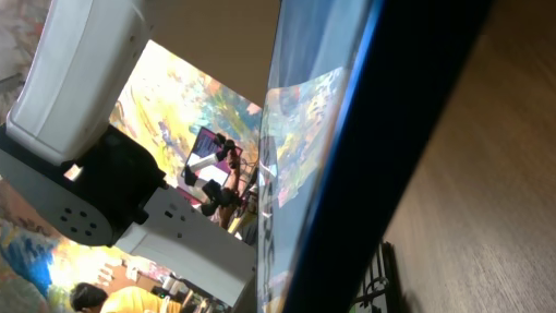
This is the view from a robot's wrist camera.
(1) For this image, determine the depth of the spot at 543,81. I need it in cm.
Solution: 45.2 centimeters
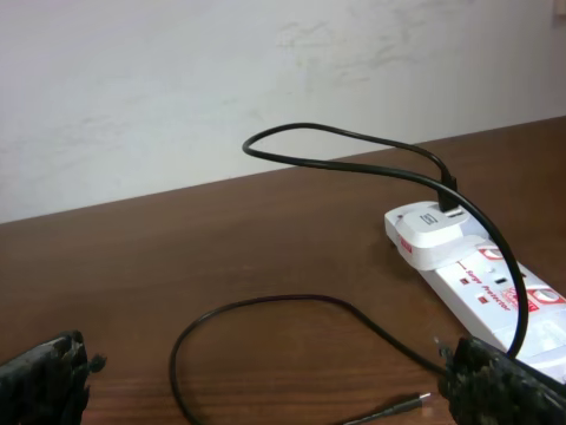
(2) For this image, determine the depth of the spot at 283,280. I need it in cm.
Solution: 38.5 centimeters
